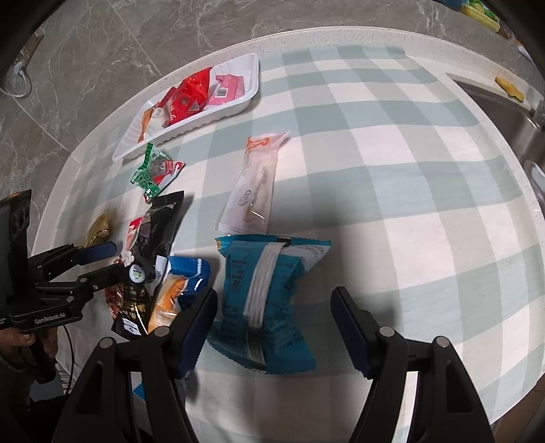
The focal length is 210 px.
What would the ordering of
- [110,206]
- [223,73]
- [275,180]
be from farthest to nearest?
[223,73] > [110,206] > [275,180]

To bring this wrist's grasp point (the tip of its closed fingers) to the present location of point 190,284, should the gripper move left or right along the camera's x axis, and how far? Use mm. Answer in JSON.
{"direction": "left", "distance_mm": 61}

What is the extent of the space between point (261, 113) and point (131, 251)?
21.1 cm

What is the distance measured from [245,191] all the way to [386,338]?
0.151m

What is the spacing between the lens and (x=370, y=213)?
148mm

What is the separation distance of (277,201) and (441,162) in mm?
167

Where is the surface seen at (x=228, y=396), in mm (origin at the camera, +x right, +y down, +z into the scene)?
(-35, 123, 122)

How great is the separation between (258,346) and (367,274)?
8.7cm

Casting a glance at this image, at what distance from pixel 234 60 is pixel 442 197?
397 mm

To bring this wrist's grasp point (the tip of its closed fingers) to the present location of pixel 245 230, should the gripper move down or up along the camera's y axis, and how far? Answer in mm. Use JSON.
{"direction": "up", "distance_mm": 41}

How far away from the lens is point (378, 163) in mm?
161

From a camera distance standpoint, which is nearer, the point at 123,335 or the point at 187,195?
the point at 123,335

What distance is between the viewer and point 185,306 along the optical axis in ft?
0.439

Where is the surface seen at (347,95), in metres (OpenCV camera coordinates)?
(0.092, -0.174, 0.206)

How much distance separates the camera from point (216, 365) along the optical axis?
0.134 meters

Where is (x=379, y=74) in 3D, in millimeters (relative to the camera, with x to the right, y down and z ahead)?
(160, -242, 213)

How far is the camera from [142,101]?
13.18 inches

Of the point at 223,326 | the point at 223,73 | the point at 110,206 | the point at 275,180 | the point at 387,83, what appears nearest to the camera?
the point at 223,326

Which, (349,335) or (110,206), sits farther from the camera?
(110,206)

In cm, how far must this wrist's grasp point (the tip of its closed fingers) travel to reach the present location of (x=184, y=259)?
7.9

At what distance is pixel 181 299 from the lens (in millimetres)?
134

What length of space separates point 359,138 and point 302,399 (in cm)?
22.7

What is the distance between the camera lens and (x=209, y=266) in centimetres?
16.7

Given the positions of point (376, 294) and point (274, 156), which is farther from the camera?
point (274, 156)

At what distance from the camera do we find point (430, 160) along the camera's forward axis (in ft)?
0.486

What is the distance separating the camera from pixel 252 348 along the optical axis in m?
0.097

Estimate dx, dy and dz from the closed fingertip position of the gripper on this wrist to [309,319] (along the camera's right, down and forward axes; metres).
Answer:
(0.023, 0.020, 0.003)
